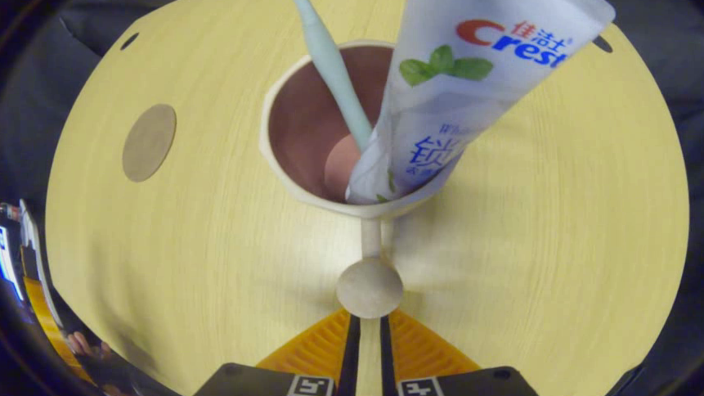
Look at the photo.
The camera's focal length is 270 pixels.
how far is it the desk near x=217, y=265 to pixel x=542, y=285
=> About 27.0 centimetres
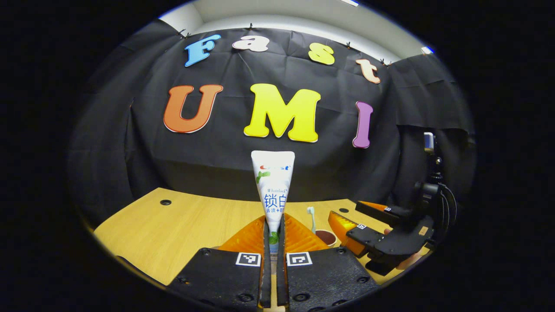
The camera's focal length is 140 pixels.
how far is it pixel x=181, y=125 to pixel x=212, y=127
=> About 16.3 centimetres
